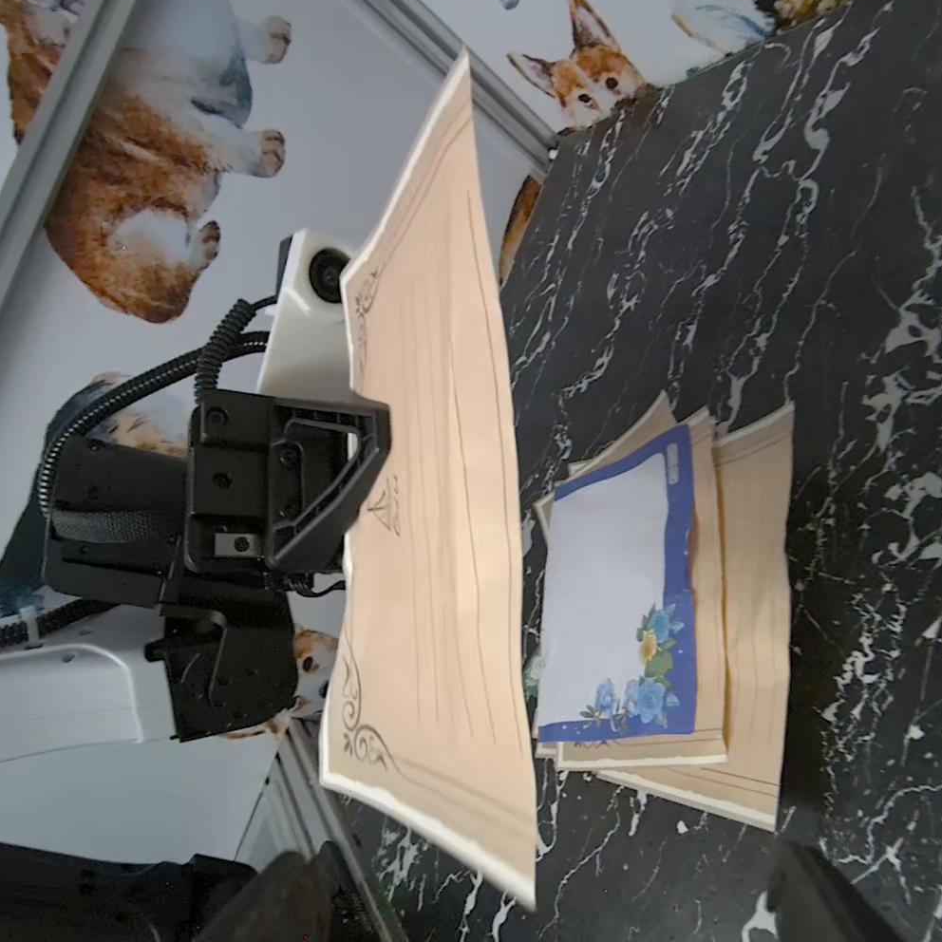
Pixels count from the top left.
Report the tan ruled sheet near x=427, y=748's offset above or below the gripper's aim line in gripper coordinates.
5.3 centimetres down
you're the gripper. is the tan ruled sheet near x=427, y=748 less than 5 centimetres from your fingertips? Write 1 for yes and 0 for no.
0
